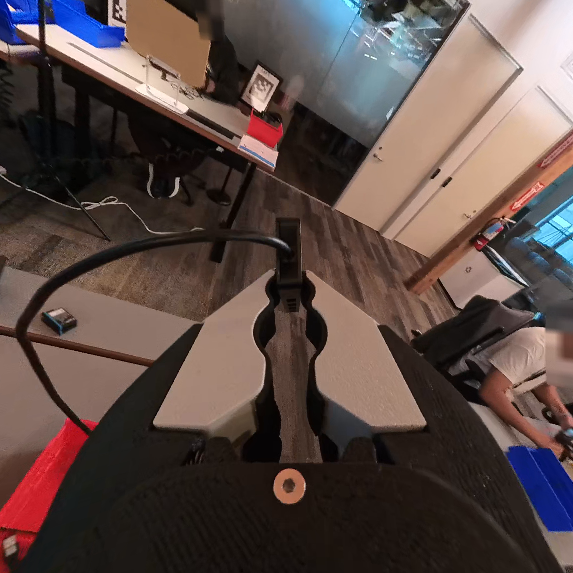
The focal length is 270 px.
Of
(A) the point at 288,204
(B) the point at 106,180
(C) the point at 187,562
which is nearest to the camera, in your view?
(C) the point at 187,562

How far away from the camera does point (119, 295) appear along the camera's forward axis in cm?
157.2

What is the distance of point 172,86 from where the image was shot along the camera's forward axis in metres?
1.632

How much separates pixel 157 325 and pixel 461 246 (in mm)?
3314

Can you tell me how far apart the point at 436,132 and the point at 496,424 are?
11.768 feet

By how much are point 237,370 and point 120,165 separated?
9.431 feet

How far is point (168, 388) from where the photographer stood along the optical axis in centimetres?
7.3

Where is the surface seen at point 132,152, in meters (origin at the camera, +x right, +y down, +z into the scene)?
(-1.400, -1.221, 2.580)

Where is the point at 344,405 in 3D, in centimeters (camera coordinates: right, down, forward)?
(1.5, 3.0, 6.7)

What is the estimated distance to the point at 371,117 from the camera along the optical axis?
3451mm

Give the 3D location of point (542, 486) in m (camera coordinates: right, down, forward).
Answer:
(1.010, 0.785, 1.021)

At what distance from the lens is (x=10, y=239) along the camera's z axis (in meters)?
1.497

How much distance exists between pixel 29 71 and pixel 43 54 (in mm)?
2132

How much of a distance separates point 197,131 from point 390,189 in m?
3.328

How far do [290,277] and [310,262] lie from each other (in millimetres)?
2749

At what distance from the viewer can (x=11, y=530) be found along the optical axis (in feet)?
1.237

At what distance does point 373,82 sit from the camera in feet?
10.557

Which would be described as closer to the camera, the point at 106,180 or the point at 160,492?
the point at 160,492

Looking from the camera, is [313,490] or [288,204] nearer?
[313,490]

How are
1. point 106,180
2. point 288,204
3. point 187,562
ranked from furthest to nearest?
point 288,204 > point 106,180 > point 187,562

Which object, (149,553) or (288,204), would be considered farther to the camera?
(288,204)

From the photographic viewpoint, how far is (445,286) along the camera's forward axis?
4173 millimetres

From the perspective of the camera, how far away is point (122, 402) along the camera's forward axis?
7.0 cm
